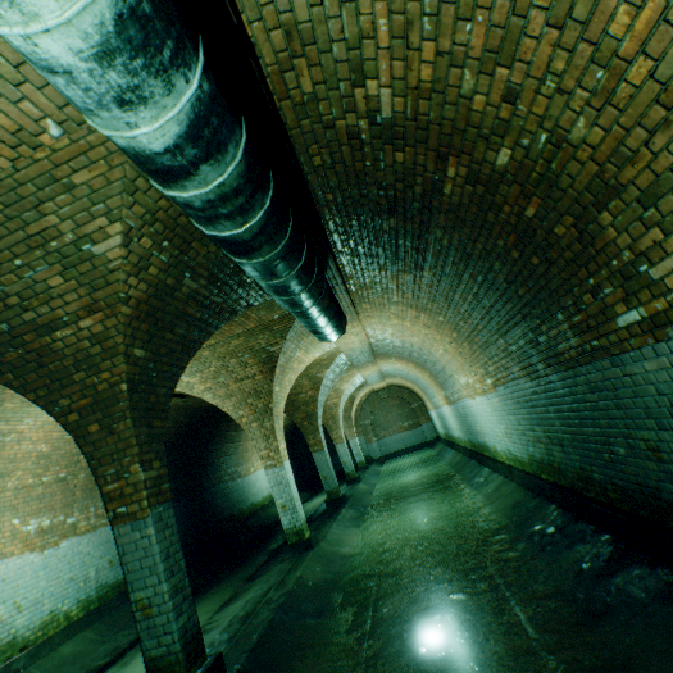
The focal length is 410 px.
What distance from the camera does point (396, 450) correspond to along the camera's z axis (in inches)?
1097

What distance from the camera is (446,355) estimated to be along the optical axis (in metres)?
10.4

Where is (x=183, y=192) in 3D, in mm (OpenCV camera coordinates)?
(-850, -790, 2253)

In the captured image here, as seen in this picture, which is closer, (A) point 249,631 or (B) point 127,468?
(B) point 127,468

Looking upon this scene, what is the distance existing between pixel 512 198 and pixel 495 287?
1.77 metres

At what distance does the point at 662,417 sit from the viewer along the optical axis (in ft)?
10.7

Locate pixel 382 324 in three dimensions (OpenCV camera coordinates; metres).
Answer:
(1.12, -0.26, 10.37)

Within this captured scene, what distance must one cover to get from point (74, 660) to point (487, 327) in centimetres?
930

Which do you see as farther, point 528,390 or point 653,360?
point 528,390

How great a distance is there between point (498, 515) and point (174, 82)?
26.7ft

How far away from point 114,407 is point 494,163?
13.7 ft

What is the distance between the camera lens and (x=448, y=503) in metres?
10.7

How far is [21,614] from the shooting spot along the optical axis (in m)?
6.94

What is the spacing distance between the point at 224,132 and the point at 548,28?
1.71m

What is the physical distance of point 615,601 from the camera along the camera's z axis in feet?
12.3

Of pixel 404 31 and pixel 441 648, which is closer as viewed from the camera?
pixel 404 31

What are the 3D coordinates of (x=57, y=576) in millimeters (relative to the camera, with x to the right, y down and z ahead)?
(-5814, 4990, 7899)

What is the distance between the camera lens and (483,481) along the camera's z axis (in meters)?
10.3

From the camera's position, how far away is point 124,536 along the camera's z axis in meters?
4.00

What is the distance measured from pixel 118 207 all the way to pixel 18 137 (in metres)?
0.76

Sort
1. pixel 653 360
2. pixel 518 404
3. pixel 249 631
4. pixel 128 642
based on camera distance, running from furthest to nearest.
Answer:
pixel 128 642 > pixel 518 404 > pixel 249 631 > pixel 653 360

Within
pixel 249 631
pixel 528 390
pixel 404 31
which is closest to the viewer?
pixel 404 31

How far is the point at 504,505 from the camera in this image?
7841 millimetres
